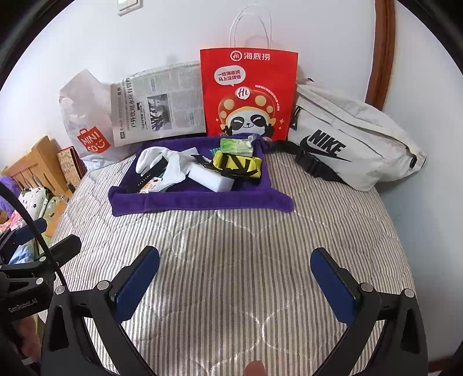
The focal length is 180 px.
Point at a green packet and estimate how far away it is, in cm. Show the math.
Location: (235, 146)
Endpoints: (220, 147), (252, 147)
Apparent size = 252 - 220 = 32 px
Actual size ≈ 7.5 cm
Depth = focal length * actual size / apparent size = 180 * 7.5 / 32 = 42.2 cm
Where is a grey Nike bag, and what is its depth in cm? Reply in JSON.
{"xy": [347, 139], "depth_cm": 33.4}
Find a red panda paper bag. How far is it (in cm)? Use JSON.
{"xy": [249, 91], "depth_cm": 37.9}
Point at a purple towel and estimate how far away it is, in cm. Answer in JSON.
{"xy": [203, 203], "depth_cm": 33.4}
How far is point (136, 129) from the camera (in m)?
0.411
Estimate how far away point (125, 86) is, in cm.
34.7
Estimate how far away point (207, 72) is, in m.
0.344
